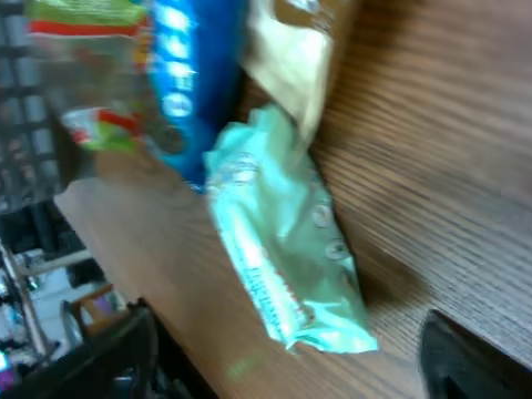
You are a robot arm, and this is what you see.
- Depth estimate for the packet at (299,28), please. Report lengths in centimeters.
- Around 12.5 centimeters.
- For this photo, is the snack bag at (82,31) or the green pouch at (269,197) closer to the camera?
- That's the green pouch.
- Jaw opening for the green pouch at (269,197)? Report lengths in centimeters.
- Best guess: 5.3 centimeters.
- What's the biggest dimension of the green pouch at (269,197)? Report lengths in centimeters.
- About 11.6 centimeters, I think.
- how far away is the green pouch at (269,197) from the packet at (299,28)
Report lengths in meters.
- That's roughly 0.069 meters.
